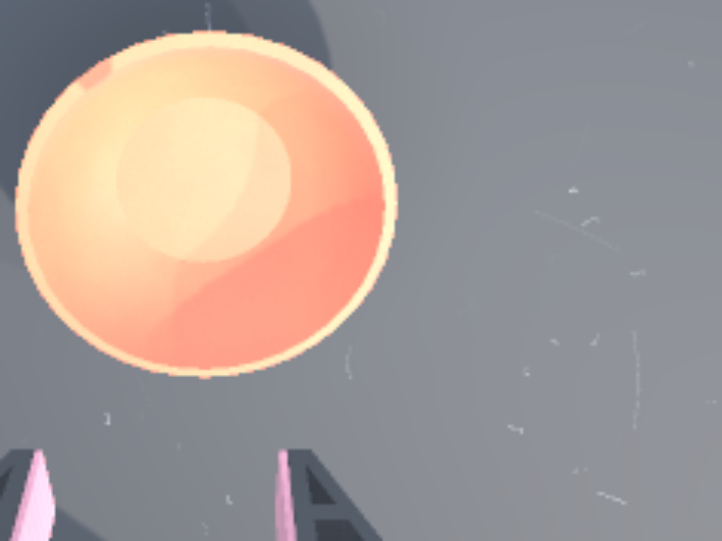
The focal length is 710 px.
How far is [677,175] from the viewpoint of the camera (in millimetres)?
246

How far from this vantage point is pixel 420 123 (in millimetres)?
217

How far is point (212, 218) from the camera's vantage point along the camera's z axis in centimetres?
21.3

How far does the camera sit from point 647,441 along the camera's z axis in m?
0.32

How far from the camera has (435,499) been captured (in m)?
0.31
